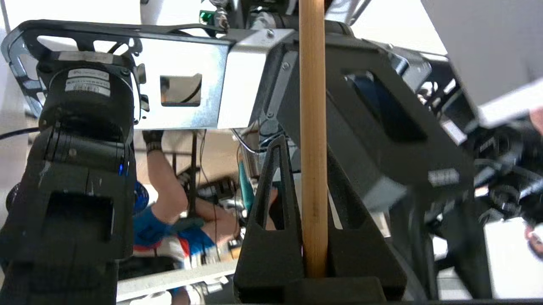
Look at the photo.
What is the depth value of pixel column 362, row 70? 37 centimetres
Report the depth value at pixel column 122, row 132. 28 centimetres
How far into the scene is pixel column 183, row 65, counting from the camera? 34 centimetres
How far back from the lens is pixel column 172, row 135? 156 centimetres
